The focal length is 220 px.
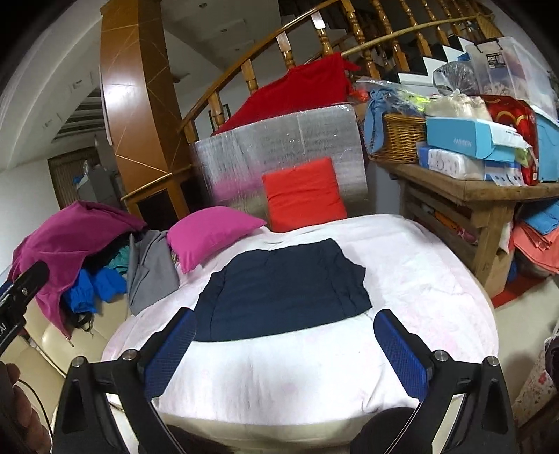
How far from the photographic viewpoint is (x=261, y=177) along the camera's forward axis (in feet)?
4.00

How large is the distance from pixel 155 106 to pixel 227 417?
1405mm

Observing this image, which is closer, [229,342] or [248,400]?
[248,400]

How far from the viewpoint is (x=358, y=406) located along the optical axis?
301mm

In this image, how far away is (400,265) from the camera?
23.59 inches

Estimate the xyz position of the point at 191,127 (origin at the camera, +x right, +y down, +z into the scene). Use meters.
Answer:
(-0.579, -0.754, 1.119)

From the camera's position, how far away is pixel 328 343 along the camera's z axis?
44.0 cm

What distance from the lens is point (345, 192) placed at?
121.8 centimetres

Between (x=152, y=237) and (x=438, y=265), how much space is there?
1.21 m

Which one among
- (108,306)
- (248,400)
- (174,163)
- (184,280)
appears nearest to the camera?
(248,400)

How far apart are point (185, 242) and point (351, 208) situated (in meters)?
0.96

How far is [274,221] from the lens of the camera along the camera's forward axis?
43.55 inches

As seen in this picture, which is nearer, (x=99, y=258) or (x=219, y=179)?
(x=99, y=258)

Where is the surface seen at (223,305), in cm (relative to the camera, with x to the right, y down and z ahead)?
(-16.6, 16.1, 56.0)

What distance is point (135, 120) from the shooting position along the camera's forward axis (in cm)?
84.9

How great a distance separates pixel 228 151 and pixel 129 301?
0.95 meters

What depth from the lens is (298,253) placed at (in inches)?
26.40
